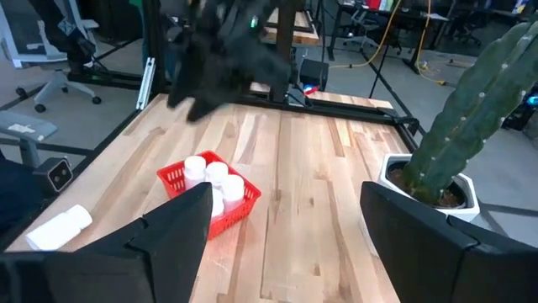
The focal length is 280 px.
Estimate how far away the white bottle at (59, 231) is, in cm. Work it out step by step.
Physical span ≈ 3.9 cm
Edge pixels: (52, 218), (66, 241)
Span in pixels = √((66 − 52)² + (241 − 218)²) = 27 px
Distance from the camera = focal length × physical span / span in pixels = 280 × 3.9 / 27 = 40.4 cm
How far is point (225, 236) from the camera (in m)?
0.444
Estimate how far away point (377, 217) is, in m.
0.094
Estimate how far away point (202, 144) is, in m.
0.643
